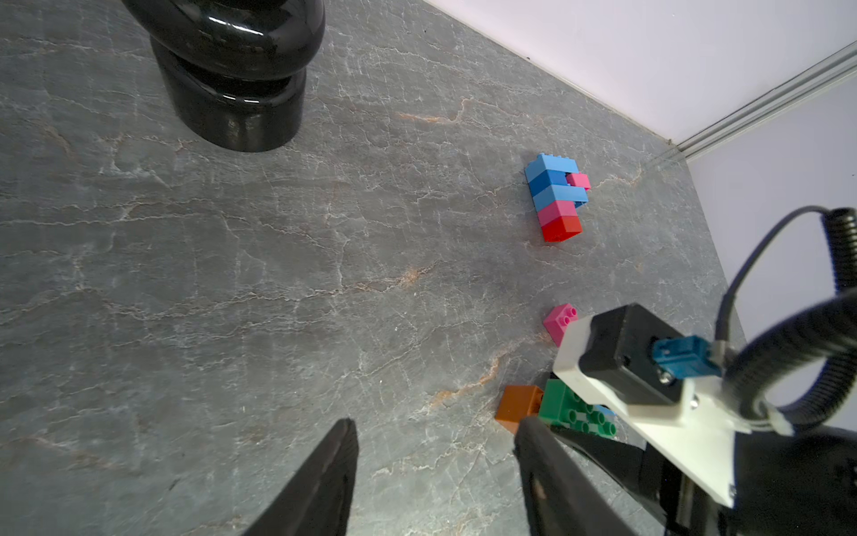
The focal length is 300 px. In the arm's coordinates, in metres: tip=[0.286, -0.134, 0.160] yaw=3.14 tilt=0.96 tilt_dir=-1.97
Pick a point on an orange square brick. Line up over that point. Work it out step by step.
Orange square brick: pixel (522, 397)
Where the gripper would land: (334, 414)
Offset right in the picture ≈ 0.152 m
Offset up in the picture ≈ 0.009 m
Picture right, in the arm's axes = (cos(yaw), sin(yaw)) = (cos(3.14), sin(3.14)) = (-1.000, 0.002)
Picture up, in the arm's axes = (-sin(yaw), cos(yaw)) = (-0.002, -1.000)
Move = offset right × picture right + offset up × picture up = 0.152 × (-1.000, 0.002) + 0.009 × (-0.002, -1.000) = (-0.152, -0.009) m
New position = tip + move = (0.286, -0.134) + (-0.152, -0.009) = (0.134, -0.143) m
Distance to move = √((-0.152)² + (-0.009)²) = 0.152 m
Lined up before moving (within 0.02 m)? 0.152 ≥ 0.02, so no
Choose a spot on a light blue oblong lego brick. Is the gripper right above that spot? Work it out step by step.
Light blue oblong lego brick: pixel (558, 192)
Where the gripper would land: (334, 414)
Offset right in the picture ≈ 0.228 m
Offset up in the picture ≈ 0.221 m
Picture right, in the arm's axes = (cos(yaw), sin(yaw)) = (cos(3.14), sin(3.14)) = (-1.000, 0.002)
Picture up, in the arm's axes = (-sin(yaw), cos(yaw)) = (-0.002, -1.000)
Move = offset right × picture right + offset up × picture up = 0.228 × (-1.000, 0.002) + 0.221 × (-0.002, -1.000) = (-0.228, -0.221) m
New position = tip + move = (0.286, -0.134) + (-0.228, -0.221) = (0.058, -0.355) m
Distance to move = √((-0.228)² + (-0.221)²) = 0.318 m
Lined up (within 0.02 m)? 0.318 ≥ 0.02, so no
